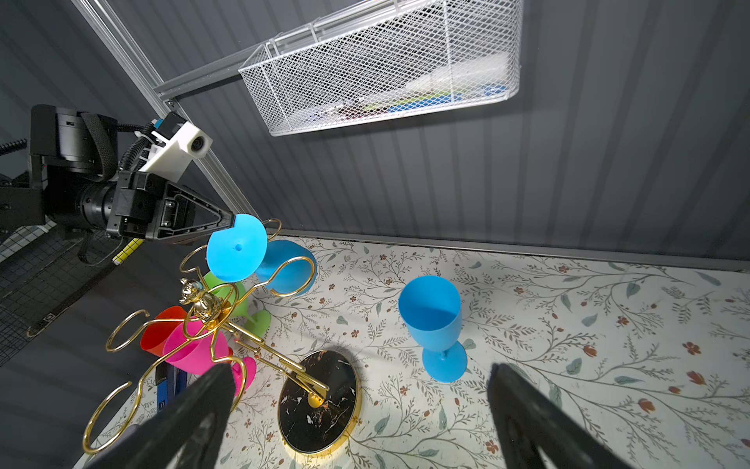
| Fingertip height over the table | 15 in. |
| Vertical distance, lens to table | 19 in. |
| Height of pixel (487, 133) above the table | 10 in. |
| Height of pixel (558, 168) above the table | 7 in. |
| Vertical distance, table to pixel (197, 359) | 6 in. |
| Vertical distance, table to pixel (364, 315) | 0 in. |
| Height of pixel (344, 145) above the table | 10 in. |
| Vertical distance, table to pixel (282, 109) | 15 in. |
